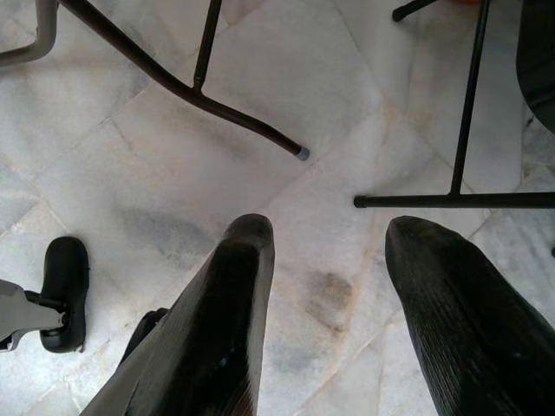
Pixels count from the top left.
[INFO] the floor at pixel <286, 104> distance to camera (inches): 27.0
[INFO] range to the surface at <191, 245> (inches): 25.1
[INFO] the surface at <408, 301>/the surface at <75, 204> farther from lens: surface at <75, 204>
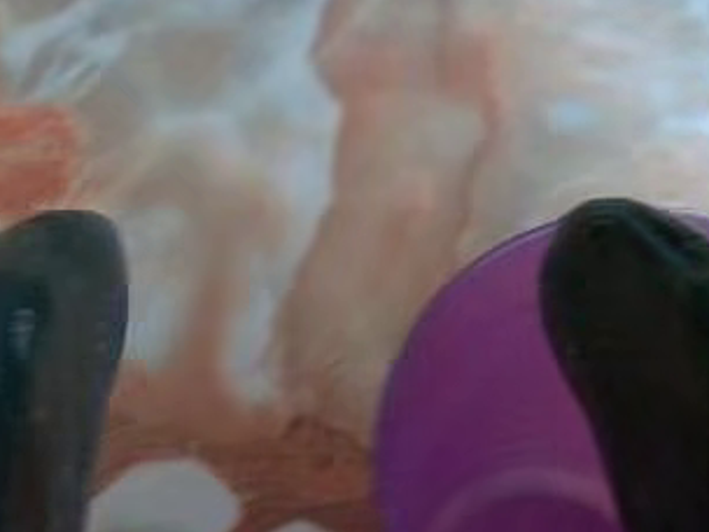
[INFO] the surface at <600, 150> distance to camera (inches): 9.2
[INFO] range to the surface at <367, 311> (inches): 8.2
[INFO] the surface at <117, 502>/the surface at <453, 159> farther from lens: surface at <453, 159>
